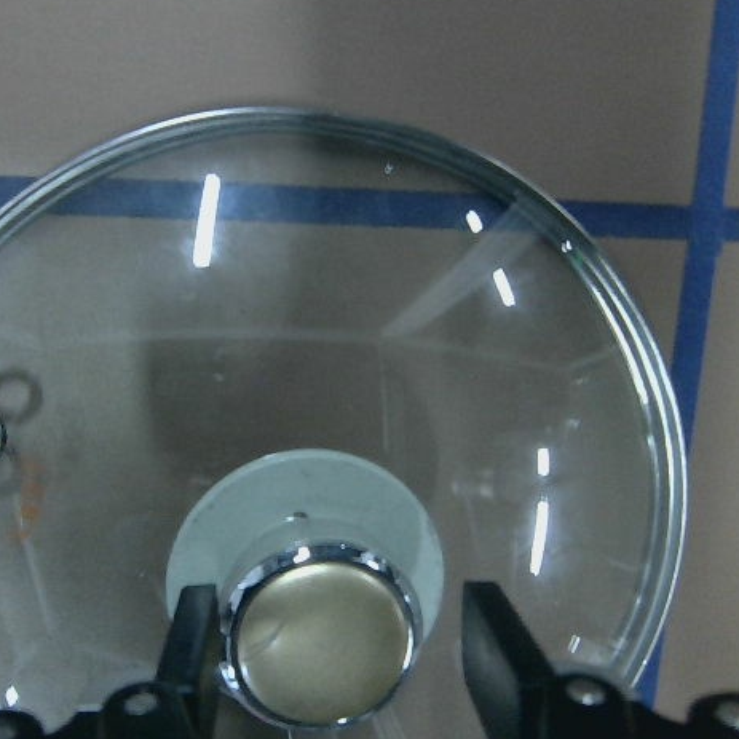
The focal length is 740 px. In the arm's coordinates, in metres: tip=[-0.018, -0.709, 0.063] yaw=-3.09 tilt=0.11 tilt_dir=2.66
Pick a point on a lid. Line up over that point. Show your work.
Lid: at (320, 320)
Spot straight below the gripper: (337, 626)
Gap right in the image ≈ 0.005 m (measured parallel to the ground, though from here the point appears left of the landing spot)
Gap up in the image ≈ 0.061 m
Image right, in the arm's axes = (cos(yaw), sin(yaw)) = (cos(-3.09), sin(-3.09)) = (-0.999, -0.052)
Image up, in the arm's axes = (-sin(yaw), cos(yaw)) = (0.052, -0.999)
Move = gap right × image right + gap up × image up = 0.005 × (-0.999, -0.052) + 0.061 × (0.052, -0.999) = (-0.002, -0.061) m
New position = tip + move = (-0.018, -0.709) + (-0.002, -0.061) = (-0.020, -0.770) m
Length of the move = √((-0.002)² + (-0.061)²) = 0.061 m
Lined up before moving (within 0.02 m)? 0.061 ≥ 0.02, so no
